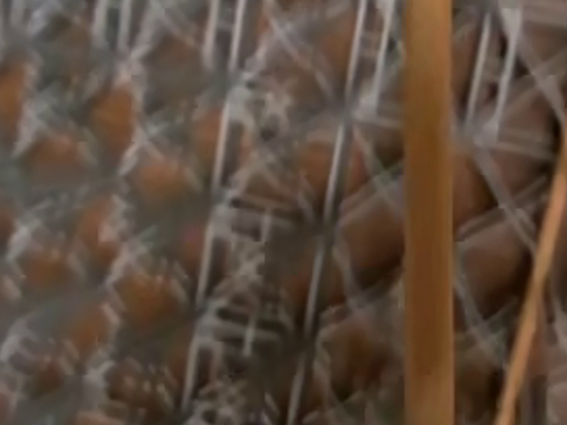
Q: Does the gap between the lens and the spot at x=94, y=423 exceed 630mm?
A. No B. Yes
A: A. No
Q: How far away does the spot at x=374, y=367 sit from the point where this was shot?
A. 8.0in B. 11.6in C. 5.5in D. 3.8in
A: B. 11.6in
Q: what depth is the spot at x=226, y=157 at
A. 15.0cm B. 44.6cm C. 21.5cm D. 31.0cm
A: D. 31.0cm
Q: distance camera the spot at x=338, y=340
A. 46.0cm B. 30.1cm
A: B. 30.1cm
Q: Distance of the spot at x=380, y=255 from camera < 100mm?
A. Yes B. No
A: B. No
